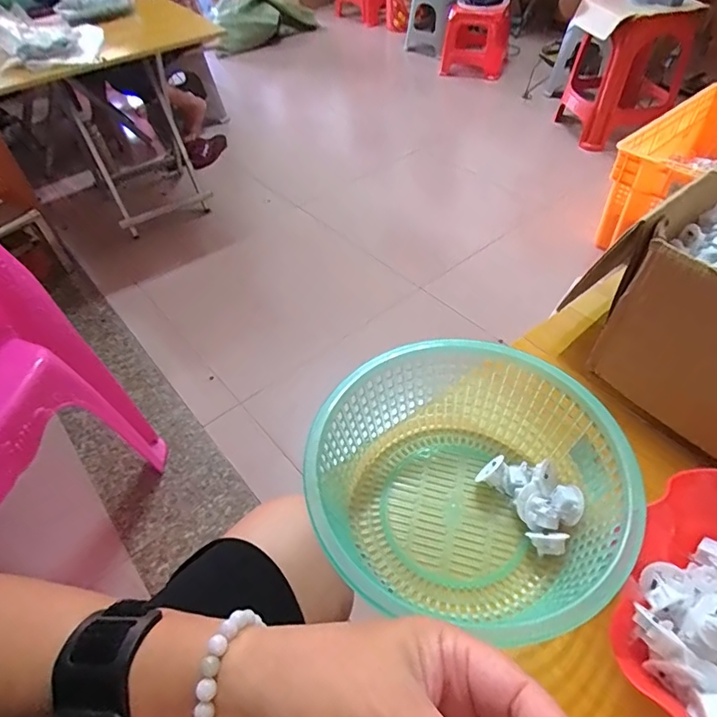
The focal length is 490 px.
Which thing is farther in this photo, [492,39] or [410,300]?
[492,39]

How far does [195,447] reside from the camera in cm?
108.1

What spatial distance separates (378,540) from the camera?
415mm

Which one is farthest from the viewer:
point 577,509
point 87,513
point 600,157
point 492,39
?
point 492,39

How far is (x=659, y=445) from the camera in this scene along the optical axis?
18.99 inches

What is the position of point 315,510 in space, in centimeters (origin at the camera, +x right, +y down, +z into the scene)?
(-3.0, 10.6, 34.1)

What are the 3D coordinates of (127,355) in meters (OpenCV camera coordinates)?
(-0.611, -0.007, 1.294)

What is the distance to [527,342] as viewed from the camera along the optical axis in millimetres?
555

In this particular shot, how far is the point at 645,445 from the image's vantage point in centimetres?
48.9

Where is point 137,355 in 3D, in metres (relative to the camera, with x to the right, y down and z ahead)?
(-0.581, -0.009, 1.284)

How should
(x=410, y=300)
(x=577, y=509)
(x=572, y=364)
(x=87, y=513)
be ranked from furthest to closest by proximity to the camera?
(x=410, y=300)
(x=87, y=513)
(x=572, y=364)
(x=577, y=509)

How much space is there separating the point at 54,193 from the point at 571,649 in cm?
218.6

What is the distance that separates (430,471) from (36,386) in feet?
1.841

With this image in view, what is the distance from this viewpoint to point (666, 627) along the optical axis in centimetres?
30.3

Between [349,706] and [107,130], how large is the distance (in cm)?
205.9

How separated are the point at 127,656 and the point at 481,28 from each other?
2.764 metres

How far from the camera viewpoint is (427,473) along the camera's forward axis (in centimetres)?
45.2

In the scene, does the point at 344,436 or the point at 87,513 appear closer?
the point at 344,436

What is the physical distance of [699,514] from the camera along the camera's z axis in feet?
1.240

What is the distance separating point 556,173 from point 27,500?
218.6 cm

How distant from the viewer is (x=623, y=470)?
351mm

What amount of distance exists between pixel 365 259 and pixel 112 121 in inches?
42.07

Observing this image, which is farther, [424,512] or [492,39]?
[492,39]
